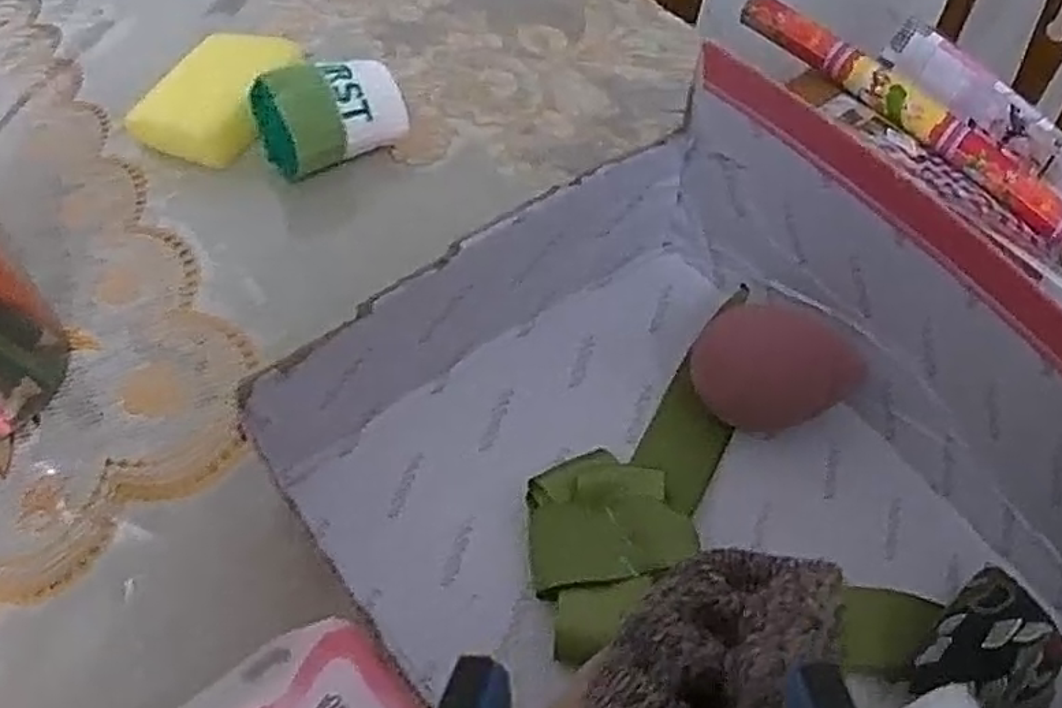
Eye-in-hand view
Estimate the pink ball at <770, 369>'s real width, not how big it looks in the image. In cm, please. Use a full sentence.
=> The pink ball at <770, 369> is roughly 4.7 cm across.
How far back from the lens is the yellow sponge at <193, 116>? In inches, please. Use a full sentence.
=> The yellow sponge at <193, 116> is at a depth of 11.2 in.
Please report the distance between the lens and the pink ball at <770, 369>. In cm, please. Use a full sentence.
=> The pink ball at <770, 369> lies at roughly 24.5 cm from the camera.
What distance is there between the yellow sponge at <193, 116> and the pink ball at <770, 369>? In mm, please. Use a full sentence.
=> distance from the yellow sponge at <193, 116> to the pink ball at <770, 369> is roughly 249 mm
